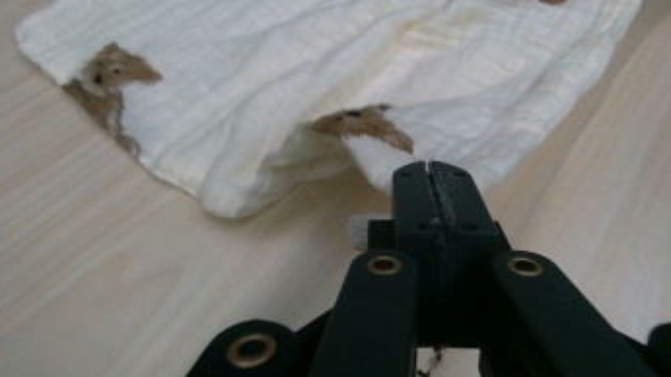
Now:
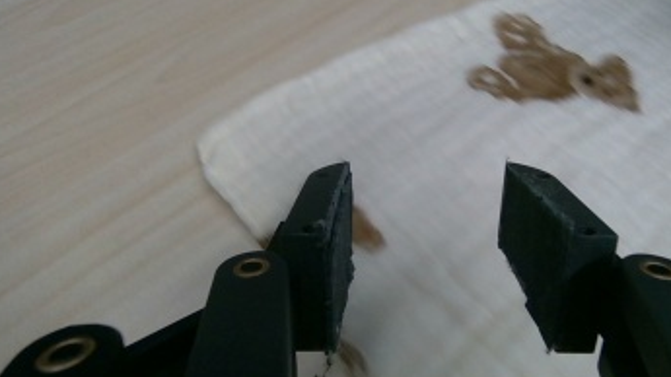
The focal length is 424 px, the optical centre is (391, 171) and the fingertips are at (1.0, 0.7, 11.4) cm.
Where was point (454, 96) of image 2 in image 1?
out of view
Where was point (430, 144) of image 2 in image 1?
[206, 16]
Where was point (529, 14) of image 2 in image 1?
out of view
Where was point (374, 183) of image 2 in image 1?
[158, 43]
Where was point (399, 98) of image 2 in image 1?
out of view
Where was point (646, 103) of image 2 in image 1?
out of view
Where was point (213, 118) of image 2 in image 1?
[27, 11]
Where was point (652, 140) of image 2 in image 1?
[388, 3]
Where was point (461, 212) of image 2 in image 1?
[224, 55]
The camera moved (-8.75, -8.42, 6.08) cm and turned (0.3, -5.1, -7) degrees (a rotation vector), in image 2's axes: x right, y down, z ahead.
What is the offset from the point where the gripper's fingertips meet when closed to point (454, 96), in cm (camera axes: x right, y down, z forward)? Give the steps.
In image 1: out of view, so can't triangulate
Estimated depth ~ 19.6 cm
Right of the camera = (x - centre x) * depth / focal length = (454 - 391) * 19.6 / 424 = 2.9 cm
Down from the camera = (y - centre y) * depth / focal length = (96 - 171) * 19.6 / 424 = -3.5 cm
From the fingertips = (right, down, depth) - fingertips = (2.9, -3.5, 19.6) - (1.0, 0.7, 11.4) = (1.9, -4.2, 8.2) cm
Is that point where the fingertips would close? no
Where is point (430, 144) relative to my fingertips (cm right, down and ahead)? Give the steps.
In image 1: (206, 16)
Lens distortion: small
Without the rotation = (206, 16) rotated by (-0.3, 5.1, 7) degrees = (269, 5)
Shift in x = 269 - 430 = -161 px
Pixels from centre = 269 - 391 = -122 px
Depth = (focal length * move right - pixels from centre * move ahead) / shift = (424 * (-8.75) - (-122) * 6.08) / (-161) = (-3710 - (-741.76)) / (-161) = -2968.24 / (-161) = 18.4 cm
Right of the camera = (x - centre x) * depth / focal length = (430 - 391) * 18.4 / 424 = 1.7 cm
Down from the camera = (y - centre y) * depth / focal length = (144 - 171) * 18.4 / 424 = -1.2 cm
From the fingertips = (right, down, depth) - fingertips = (1.7, -1.2, 18.4) - (1.0, 0.7, 11.4) = (0.7, -1.9, 7.0) cm
Is that point where the fingertips would close? no
